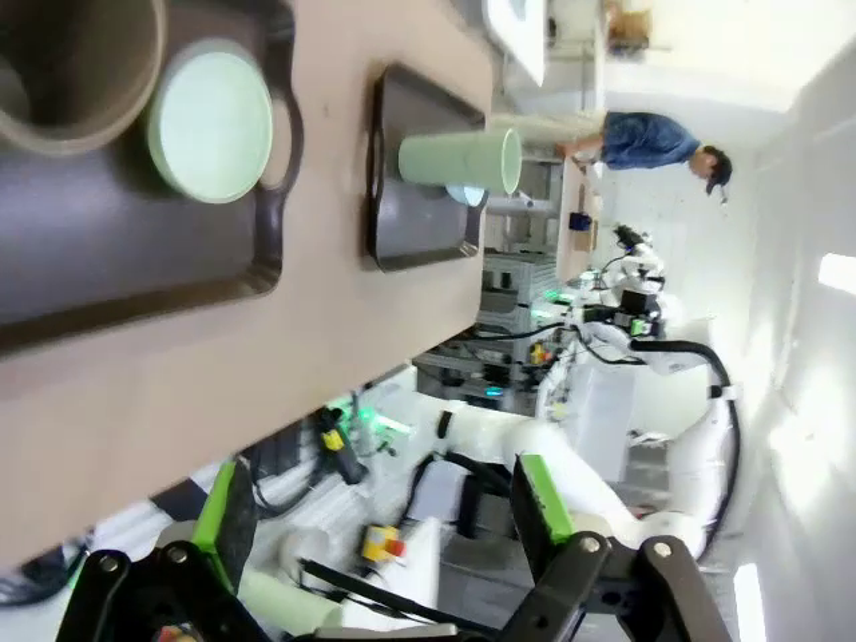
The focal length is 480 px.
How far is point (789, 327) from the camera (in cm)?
299.1
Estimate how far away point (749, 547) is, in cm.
295.7
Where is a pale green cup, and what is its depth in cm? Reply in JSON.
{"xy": [462, 159], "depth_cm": 60.9}
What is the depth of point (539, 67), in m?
1.381
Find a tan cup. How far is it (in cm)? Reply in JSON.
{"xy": [74, 68], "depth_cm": 18.7}
